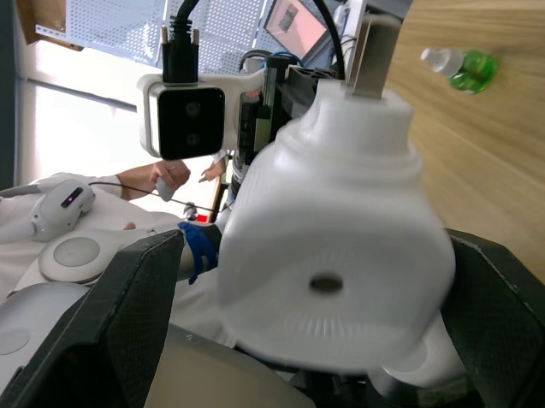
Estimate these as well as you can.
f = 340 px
**how far away is the spot at column 273, row 186 from the camera in this shot**
Estimated at 3.0 in.

**Report the depth value at the spot at column 342, row 151.**
Estimated at 2.7 in.

**How far off is the spot at column 468, row 283 from whoever took this picture?**
Estimated at 3.0 in.

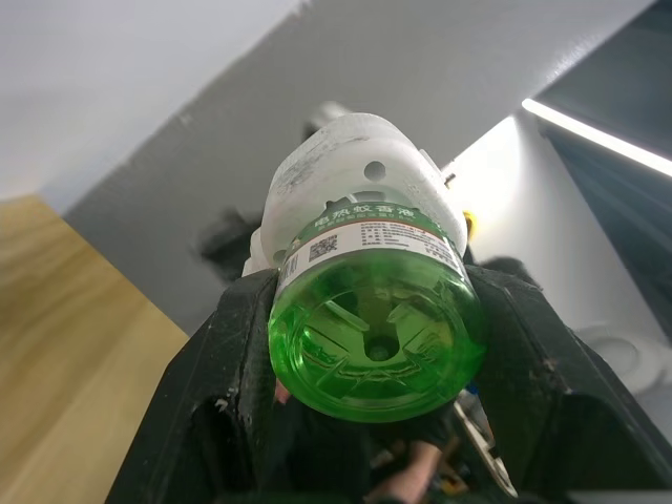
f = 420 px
**how far away is the spot at column 475, row 280 from the camera in this shot**
Estimated at 3.4 in.

**Report the depth value at the spot at column 234, row 290.**
Estimated at 3.3 in.

**How far off is the spot at column 295, row 170 from whoever took this picture?**
Estimated at 5.0 in.

